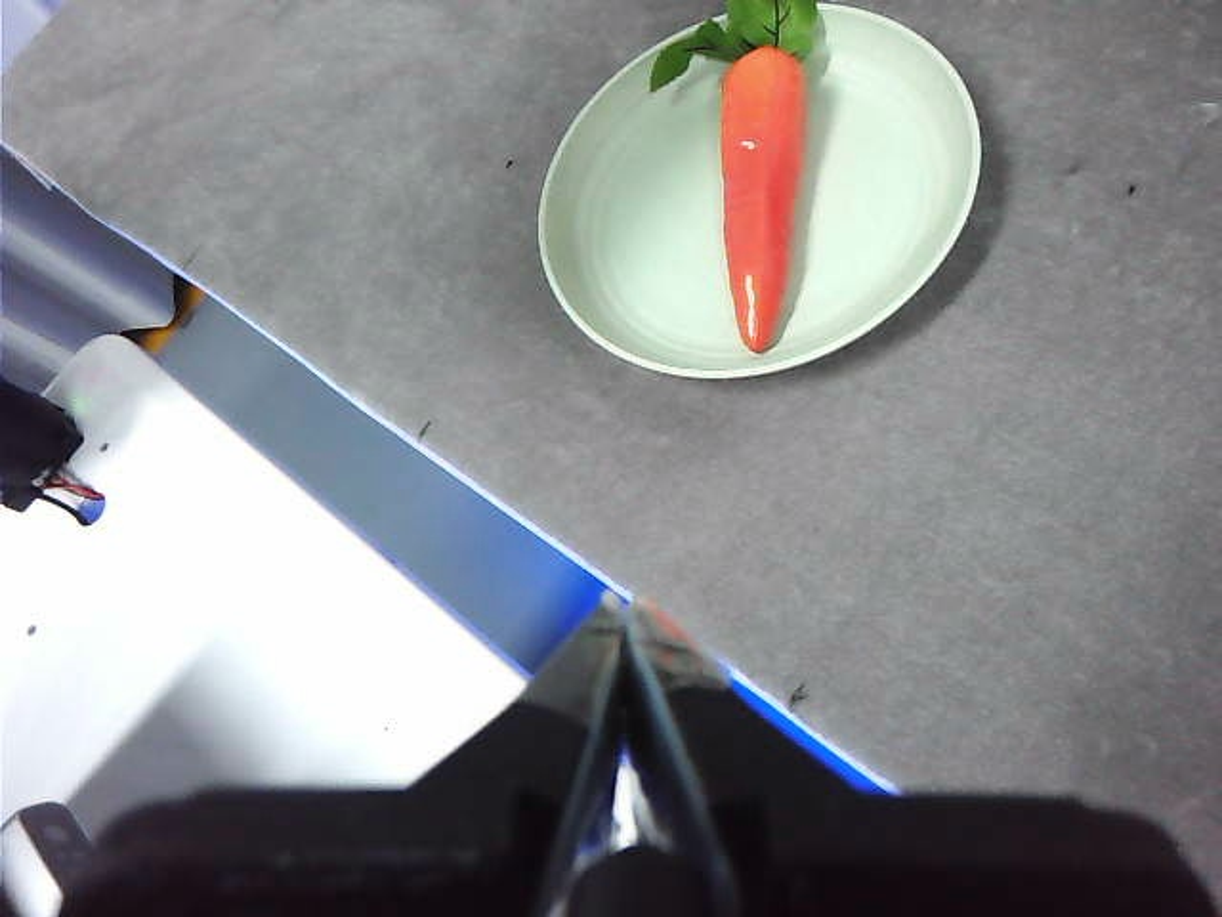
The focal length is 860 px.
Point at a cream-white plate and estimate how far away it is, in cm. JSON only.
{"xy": [631, 209], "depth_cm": 43.2}
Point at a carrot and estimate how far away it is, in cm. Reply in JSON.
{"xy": [766, 39], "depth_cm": 40.2}
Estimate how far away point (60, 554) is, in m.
0.471
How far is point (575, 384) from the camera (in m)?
0.406
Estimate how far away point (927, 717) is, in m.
0.308
